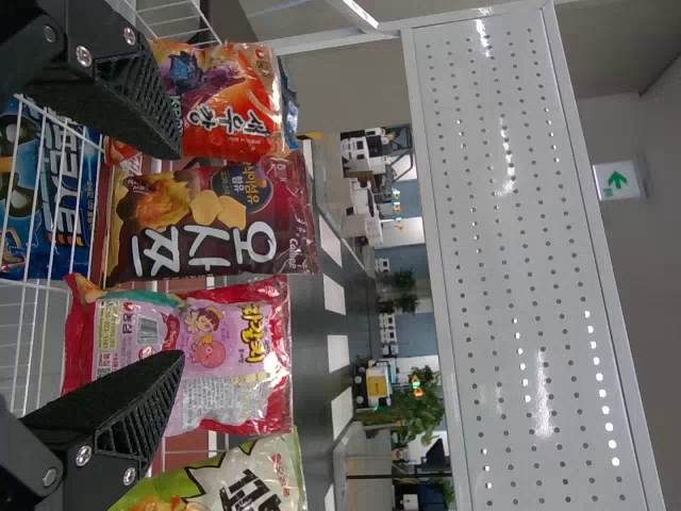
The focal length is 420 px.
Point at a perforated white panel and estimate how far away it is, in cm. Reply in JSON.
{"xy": [532, 256], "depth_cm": 46.8}
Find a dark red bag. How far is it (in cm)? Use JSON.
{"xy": [213, 217], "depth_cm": 45.0}
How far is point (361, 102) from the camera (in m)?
2.35
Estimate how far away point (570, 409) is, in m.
0.43
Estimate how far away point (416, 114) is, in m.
0.52
